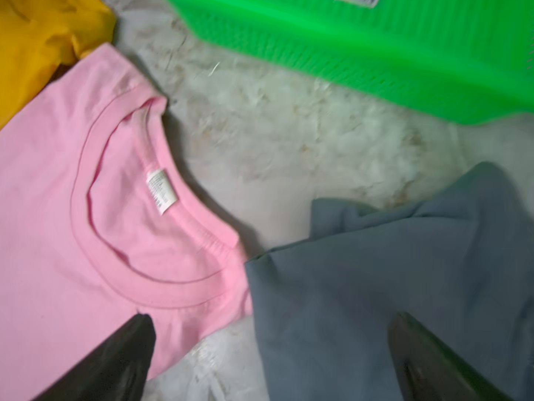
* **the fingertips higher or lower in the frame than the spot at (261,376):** higher
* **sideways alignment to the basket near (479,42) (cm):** 19.3 to the right
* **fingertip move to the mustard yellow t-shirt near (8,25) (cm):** 26.8 to the left, 10.9 up and 22.3 forward
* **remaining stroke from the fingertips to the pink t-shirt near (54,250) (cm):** 11.0
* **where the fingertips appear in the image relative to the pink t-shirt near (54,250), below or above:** below
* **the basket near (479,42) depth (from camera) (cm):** 23.5
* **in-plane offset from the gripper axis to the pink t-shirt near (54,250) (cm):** 19.7 to the left and 6.1 down
